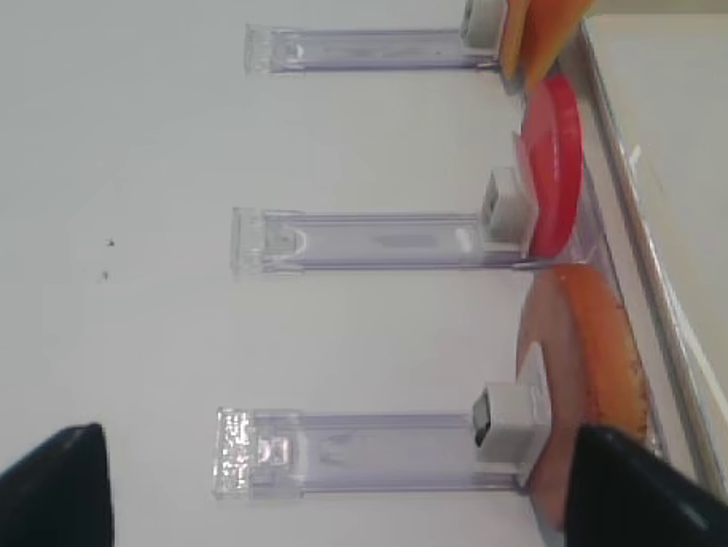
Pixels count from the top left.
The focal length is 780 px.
Along the viewing direction, how far away is the spot at x=540, y=62? Give it in millimeters.
Looks like 447 mm.

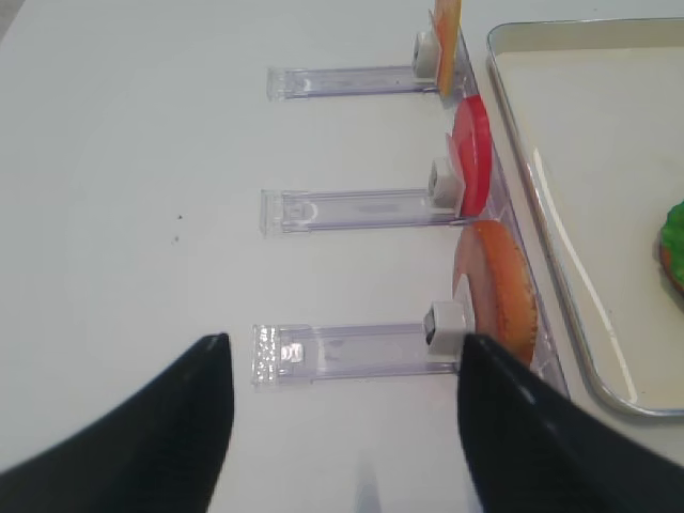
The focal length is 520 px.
Along the viewing direction, how far away is the spot at x=664, y=451? Give it in millimeters.
Looks like 294 mm.

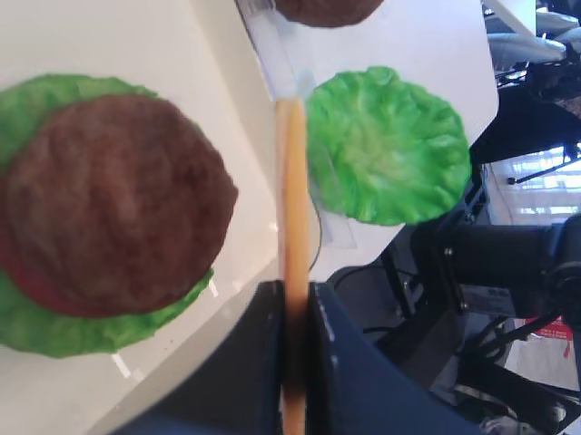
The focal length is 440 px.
Along the viewing direction, how far away is the spot at x=127, y=199? Give it in millimeters.
Looks like 170 mm.

